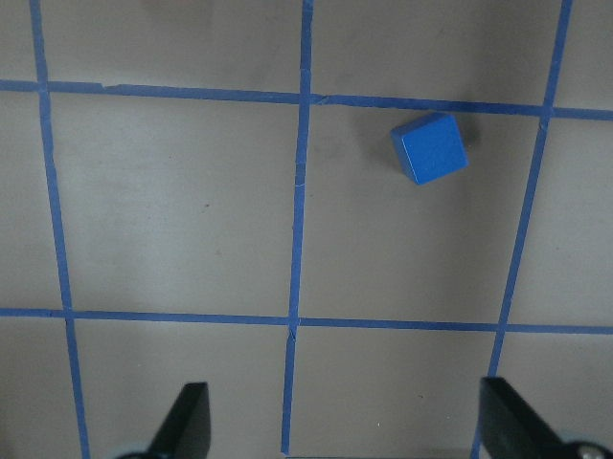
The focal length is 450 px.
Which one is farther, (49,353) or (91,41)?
(49,353)

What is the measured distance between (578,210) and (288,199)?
30.4 cm

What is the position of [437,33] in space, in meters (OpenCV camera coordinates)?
(0.118, -0.181, 0.410)

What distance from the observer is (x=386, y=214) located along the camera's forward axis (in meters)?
0.461

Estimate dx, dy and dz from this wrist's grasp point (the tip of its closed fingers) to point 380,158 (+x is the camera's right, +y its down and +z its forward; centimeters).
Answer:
(6.0, -12.9, 28.3)

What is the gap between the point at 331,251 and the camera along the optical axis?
18.55 inches

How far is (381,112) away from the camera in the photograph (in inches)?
16.90

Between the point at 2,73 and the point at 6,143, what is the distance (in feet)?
0.215

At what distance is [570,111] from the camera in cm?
43.4

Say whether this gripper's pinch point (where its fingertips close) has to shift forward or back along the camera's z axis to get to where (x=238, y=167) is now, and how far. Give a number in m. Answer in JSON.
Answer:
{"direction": "forward", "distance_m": 0.282}

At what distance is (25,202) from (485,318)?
0.502m

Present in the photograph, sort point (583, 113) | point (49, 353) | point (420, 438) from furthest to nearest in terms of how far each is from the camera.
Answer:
1. point (420, 438)
2. point (49, 353)
3. point (583, 113)

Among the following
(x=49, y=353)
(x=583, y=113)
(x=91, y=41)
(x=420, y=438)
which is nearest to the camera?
(x=91, y=41)

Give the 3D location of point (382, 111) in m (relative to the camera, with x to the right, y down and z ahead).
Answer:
(0.071, -0.114, 0.429)

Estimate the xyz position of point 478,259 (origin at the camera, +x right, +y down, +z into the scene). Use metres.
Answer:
(0.182, 0.032, 0.479)

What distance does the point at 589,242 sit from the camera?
476 millimetres

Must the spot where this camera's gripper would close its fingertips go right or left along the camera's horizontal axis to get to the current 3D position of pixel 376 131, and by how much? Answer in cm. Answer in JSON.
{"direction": "right", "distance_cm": 5.5}

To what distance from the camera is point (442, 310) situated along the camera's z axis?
1.627ft

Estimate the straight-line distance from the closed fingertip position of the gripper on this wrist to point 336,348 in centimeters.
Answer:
35.6

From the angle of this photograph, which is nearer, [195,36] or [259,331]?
[195,36]

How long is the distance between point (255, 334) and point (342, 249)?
0.138 m

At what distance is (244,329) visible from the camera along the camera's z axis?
496mm

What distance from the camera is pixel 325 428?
540mm

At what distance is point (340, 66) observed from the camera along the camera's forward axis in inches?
16.38

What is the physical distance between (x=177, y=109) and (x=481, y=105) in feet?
0.956

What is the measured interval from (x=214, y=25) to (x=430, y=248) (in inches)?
12.01

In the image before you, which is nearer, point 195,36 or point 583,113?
point 195,36
